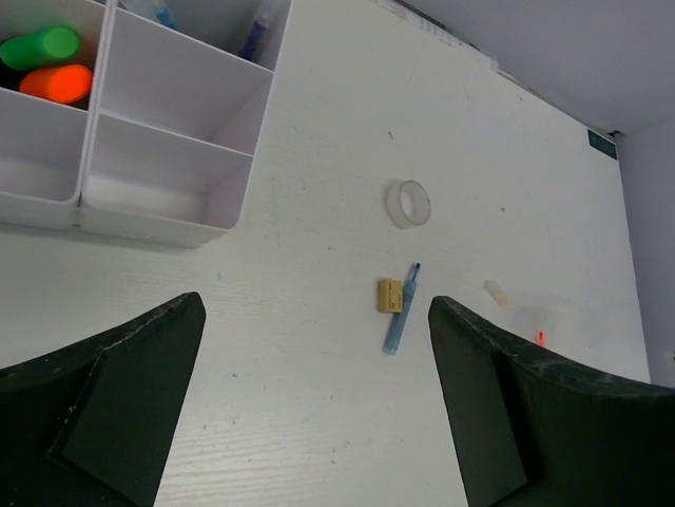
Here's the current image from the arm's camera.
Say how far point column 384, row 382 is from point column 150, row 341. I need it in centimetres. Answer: About 33.4cm
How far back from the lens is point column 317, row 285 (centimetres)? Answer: About 38.8cm
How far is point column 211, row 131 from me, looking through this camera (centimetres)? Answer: About 33.8cm
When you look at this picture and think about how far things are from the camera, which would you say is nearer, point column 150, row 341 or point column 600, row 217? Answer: Point column 150, row 341
